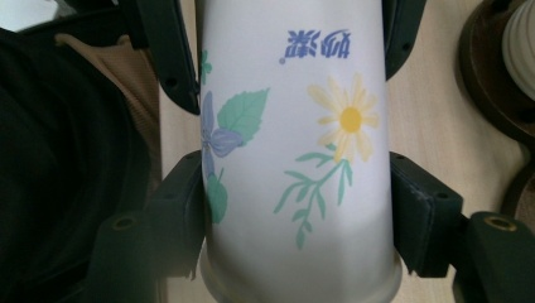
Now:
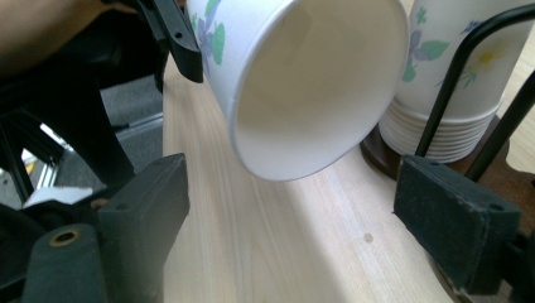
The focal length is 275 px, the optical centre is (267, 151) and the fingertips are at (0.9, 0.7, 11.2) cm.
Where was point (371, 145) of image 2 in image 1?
[478, 64]
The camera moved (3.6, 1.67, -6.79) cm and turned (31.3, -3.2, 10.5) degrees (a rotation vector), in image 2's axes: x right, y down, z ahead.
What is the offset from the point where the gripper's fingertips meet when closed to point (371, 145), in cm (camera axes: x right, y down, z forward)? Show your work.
Match in image 1: (478, 64)
Lens distortion: small
With the camera's turn undone = (478, 64) rotated by (-31.3, 3.2, -10.5) degrees = (485, 179)
Disparity in x = 485 − 371 = 114 px
Pixels from centre = 485 − 267 = 218 px
Depth = (focal length × move right − pixels from centre × move ahead) ÷ disparity = (275 × 3.6 − 218 × (-6.79)) ÷ 114 = (990 − (-1480.22)) ÷ 114 = 2470.22 ÷ 114 = 21.7 cm
Right of the camera = (x − centre x) × depth ÷ focal length = (371 − 267) × 21.7 ÷ 275 = 8.2 cm
Down from the camera = (y − centre y) × depth ÷ focal length = (145 − 151) × 21.7 ÷ 275 = -0.5 cm
From the fingertips = (right, down, depth) − fingertips = (8.2, -0.5, 21.7) − (0.9, 0.7, 11.2) = (7.3, -1.2, 10.5) cm
Would closing now pinch that exact spot? no
